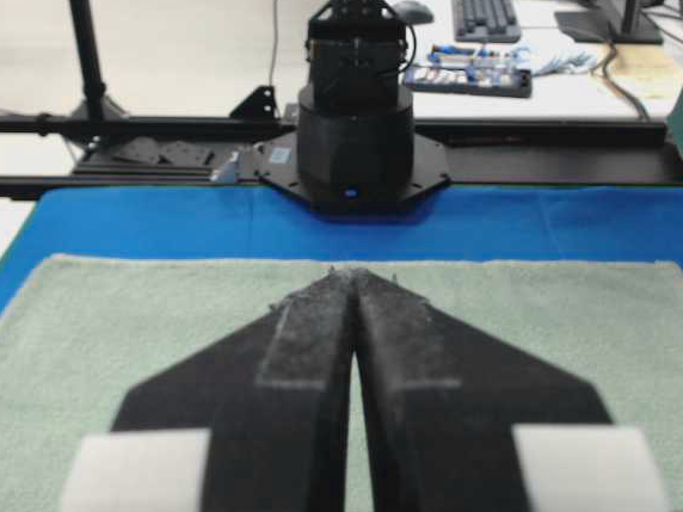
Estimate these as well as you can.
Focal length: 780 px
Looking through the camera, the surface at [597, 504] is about 0.078 meters away.
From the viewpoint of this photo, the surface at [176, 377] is 0.092 meters away.
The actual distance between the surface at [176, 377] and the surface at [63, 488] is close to 0.019 meters.
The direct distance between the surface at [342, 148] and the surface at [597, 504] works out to 0.626 meters.
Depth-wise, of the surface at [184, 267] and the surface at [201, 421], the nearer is the surface at [201, 421].
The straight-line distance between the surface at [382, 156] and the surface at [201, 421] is 0.632 meters.
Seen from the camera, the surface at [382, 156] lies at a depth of 0.701 meters.
